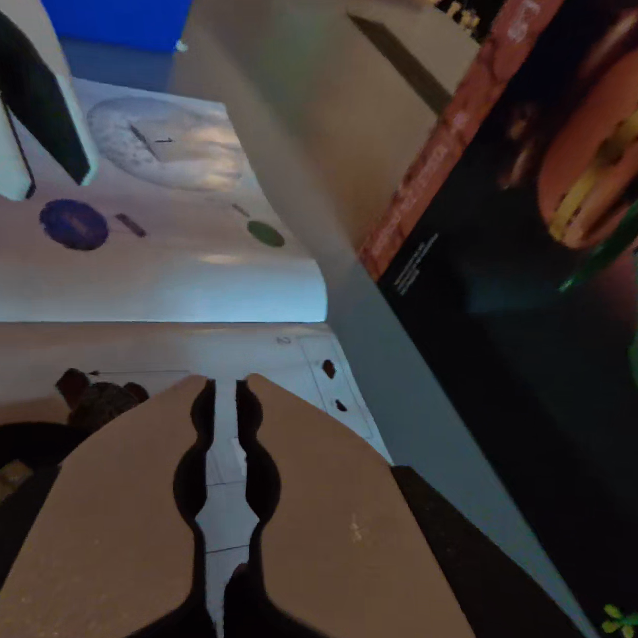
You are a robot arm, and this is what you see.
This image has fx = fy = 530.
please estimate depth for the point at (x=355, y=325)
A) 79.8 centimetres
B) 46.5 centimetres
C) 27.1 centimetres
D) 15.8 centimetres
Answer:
C) 27.1 centimetres
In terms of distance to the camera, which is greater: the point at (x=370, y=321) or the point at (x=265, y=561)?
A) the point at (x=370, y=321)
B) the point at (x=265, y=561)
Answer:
A) the point at (x=370, y=321)
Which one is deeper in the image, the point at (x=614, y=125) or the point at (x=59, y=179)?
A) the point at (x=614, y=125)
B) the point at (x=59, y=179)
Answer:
B) the point at (x=59, y=179)
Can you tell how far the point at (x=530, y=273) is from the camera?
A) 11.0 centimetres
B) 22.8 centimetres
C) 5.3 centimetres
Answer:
B) 22.8 centimetres
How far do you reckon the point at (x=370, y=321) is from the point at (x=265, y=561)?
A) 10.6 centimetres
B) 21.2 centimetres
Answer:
B) 21.2 centimetres
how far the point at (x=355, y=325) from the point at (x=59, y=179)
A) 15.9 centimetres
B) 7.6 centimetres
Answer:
A) 15.9 centimetres
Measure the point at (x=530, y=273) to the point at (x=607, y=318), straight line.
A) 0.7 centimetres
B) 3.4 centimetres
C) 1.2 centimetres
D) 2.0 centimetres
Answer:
B) 3.4 centimetres
